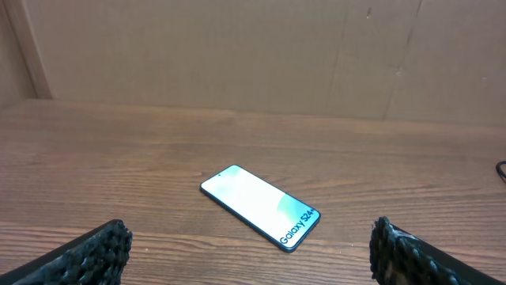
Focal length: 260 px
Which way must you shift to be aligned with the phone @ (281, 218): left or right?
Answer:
Right.
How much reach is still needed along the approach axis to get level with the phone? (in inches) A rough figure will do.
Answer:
7 inches.
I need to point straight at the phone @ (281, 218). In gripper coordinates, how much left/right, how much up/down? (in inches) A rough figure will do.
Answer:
1 inch right, 6 inches down.
